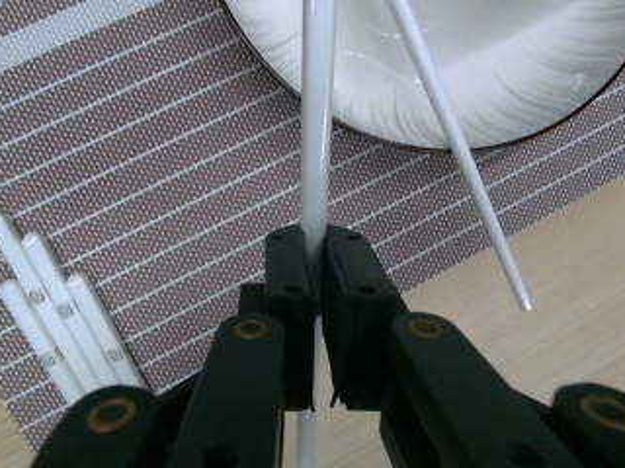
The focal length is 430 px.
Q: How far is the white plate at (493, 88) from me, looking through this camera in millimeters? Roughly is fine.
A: About 181 millimetres
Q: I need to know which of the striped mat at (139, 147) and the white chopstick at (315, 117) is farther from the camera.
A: The striped mat
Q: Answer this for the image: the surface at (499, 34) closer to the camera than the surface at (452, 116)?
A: No
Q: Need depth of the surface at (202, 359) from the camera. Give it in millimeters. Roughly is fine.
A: About 175 millimetres
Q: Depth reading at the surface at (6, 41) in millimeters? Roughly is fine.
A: About 151 millimetres
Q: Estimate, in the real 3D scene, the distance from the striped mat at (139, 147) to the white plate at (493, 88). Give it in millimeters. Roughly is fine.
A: About 146 millimetres
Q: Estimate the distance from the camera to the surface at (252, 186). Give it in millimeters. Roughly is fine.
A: About 174 millimetres
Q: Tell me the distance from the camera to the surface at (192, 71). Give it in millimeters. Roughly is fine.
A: About 166 millimetres
